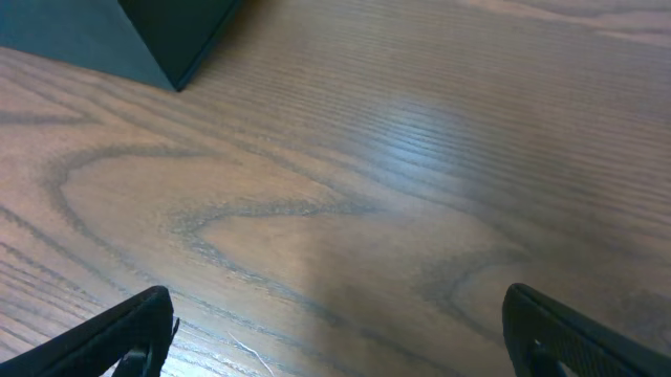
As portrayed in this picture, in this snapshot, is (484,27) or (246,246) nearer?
(246,246)

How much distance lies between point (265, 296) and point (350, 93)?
137 millimetres

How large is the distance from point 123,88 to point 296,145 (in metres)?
0.13

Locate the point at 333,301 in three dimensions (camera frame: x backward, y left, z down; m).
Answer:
(-0.170, -0.001, 0.057)

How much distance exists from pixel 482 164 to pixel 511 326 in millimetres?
125

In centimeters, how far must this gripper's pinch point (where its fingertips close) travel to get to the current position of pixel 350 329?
7.8

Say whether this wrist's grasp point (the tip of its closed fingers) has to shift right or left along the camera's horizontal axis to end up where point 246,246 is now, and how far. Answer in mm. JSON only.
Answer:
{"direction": "left", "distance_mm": 46}

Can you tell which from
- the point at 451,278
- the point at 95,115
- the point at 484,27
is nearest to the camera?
the point at 451,278

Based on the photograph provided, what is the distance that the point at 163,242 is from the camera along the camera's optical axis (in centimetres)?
18.6

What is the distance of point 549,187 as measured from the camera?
191 mm

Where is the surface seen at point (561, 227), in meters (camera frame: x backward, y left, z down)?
(-0.181, -0.123, 0.022)

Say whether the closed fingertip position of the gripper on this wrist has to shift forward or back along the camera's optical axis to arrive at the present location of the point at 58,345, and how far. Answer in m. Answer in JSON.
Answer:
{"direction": "back", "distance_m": 0.033}

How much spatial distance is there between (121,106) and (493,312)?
0.844ft

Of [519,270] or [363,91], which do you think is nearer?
[519,270]

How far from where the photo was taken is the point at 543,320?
0.251ft

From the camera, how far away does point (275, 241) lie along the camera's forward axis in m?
0.18

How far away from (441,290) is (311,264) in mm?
67

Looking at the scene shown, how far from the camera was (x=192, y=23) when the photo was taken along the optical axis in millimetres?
223

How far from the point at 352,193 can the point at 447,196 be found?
0.05 meters

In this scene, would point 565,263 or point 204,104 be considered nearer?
point 565,263

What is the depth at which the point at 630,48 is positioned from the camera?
232 mm

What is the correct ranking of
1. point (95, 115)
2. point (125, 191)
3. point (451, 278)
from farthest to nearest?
1. point (95, 115)
2. point (125, 191)
3. point (451, 278)

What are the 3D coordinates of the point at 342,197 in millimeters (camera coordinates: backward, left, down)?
(-194, -6, 6)

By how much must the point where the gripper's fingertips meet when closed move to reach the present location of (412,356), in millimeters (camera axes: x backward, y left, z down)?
(-63, -38, 44)

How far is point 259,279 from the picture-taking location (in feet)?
0.58

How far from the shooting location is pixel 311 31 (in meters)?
0.25

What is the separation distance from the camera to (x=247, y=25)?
0.26 meters
